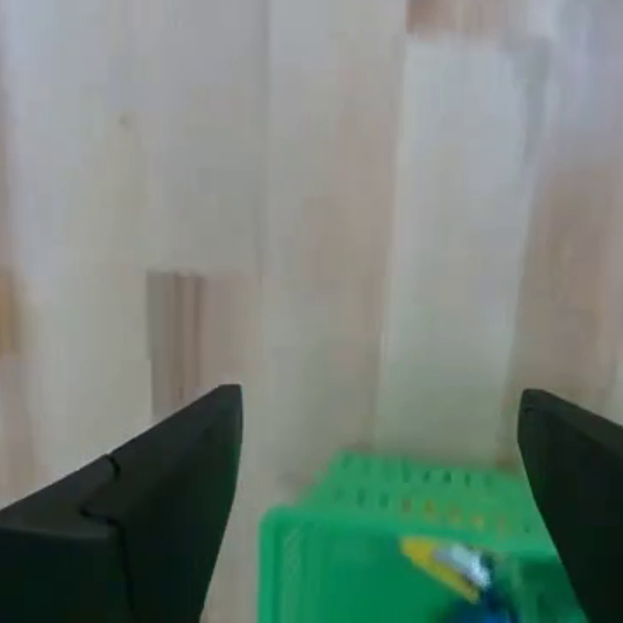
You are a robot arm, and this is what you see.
- Work out how far the gripper fingertips are from the green basket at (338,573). I need it in cm. Digits only.
= 14
